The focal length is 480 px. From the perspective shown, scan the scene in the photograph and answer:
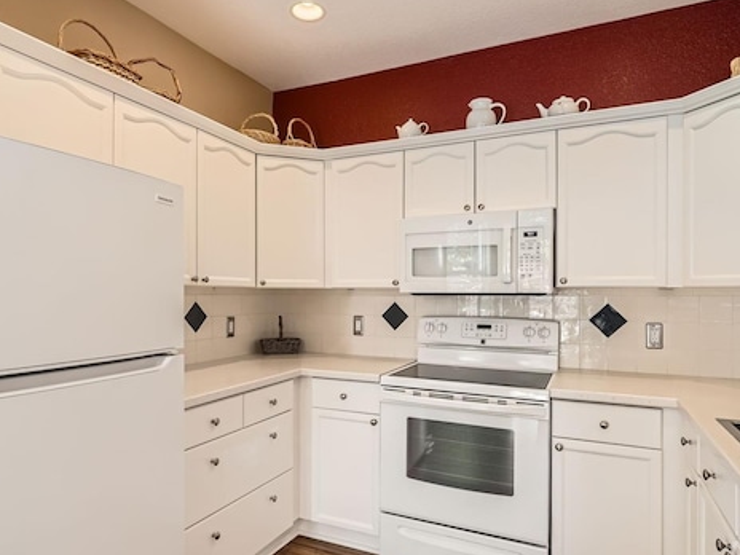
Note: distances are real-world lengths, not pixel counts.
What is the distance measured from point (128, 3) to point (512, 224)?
2.10 meters

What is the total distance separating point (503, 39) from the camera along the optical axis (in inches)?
106

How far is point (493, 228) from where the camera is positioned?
2.42m

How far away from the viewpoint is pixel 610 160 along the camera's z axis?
228 centimetres

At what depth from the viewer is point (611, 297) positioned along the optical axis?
2.50m

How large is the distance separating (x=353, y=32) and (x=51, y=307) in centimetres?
208

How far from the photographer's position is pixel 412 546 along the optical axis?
7.32ft

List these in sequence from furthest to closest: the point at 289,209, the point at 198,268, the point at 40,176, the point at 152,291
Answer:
the point at 289,209
the point at 198,268
the point at 152,291
the point at 40,176

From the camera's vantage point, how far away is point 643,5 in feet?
7.87

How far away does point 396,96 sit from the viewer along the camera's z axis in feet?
9.84

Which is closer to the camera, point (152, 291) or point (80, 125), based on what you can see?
point (152, 291)

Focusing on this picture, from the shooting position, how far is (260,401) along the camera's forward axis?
88.1 inches

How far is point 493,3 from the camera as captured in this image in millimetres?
2360

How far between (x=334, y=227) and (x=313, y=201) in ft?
0.64

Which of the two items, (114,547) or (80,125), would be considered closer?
(114,547)

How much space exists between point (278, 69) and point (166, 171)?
4.07 ft

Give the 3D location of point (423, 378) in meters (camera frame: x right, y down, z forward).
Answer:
(0.25, 0.48, 2.30)

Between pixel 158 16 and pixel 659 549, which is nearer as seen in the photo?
pixel 659 549

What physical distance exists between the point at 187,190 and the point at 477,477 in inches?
72.7

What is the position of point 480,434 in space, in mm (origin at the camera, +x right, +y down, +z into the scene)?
(489, 700, 2140)

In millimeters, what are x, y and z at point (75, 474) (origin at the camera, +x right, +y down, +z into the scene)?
(-741, 496, 1180)

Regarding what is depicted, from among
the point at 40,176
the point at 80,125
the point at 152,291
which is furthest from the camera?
the point at 80,125

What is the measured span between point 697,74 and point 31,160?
2.76 meters
